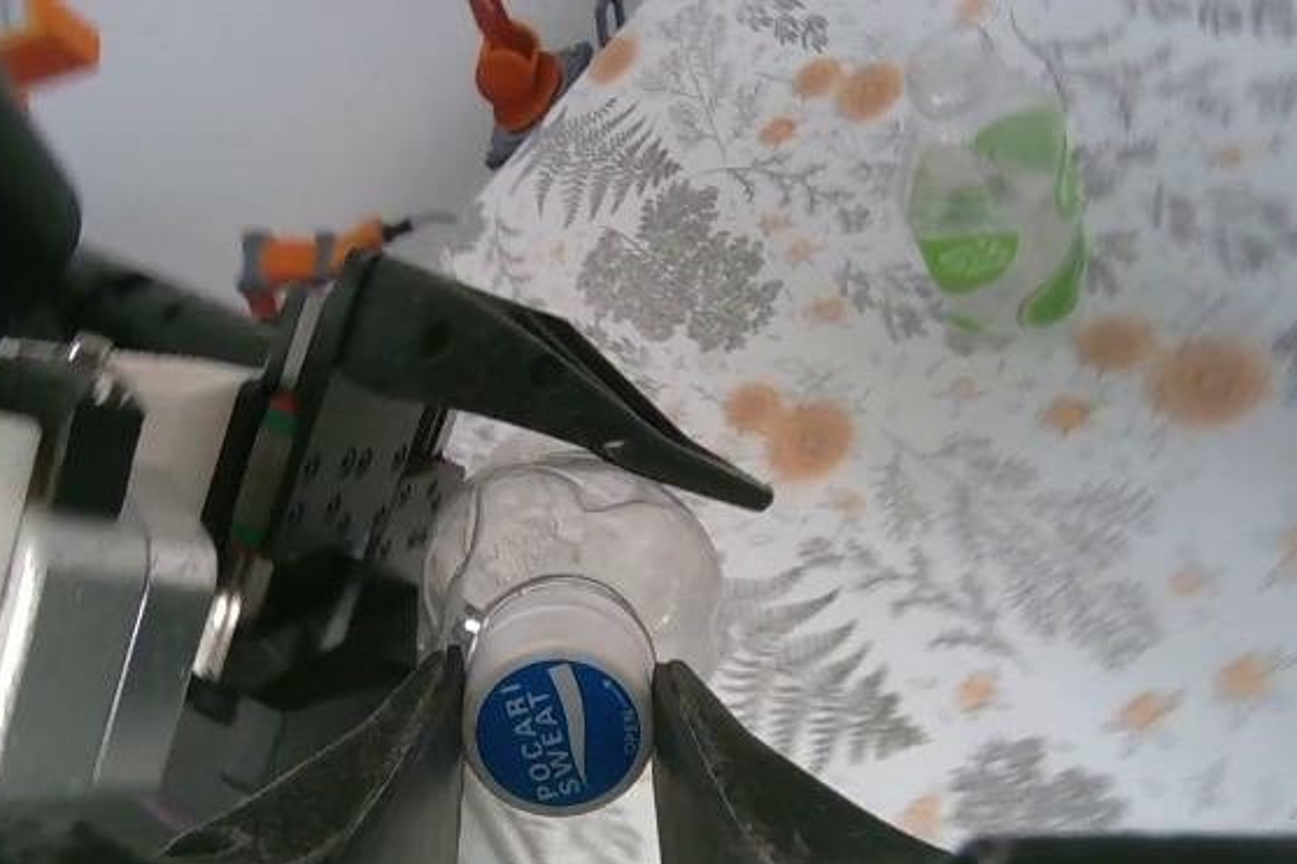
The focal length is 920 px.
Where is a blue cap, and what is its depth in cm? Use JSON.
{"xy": [557, 737], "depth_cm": 13.5}
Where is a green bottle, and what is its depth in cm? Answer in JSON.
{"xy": [993, 210], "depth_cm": 34.9}
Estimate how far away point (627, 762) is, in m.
0.14
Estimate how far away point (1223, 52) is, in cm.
42.4
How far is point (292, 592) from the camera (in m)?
0.20
